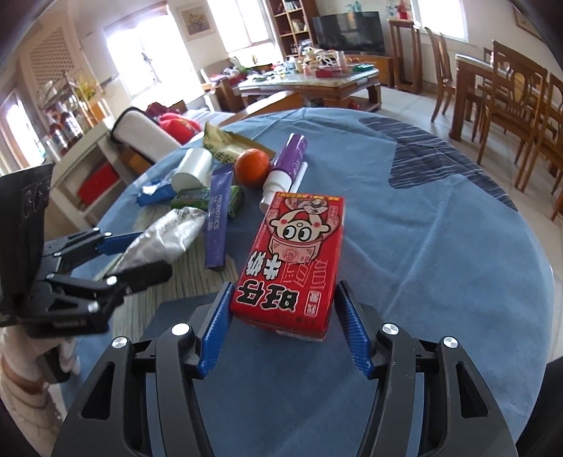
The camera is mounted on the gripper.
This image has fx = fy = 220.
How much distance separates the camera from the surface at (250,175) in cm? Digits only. 20.0
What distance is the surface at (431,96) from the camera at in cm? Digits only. 192.0
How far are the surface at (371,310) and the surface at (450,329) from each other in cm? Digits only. 6.7
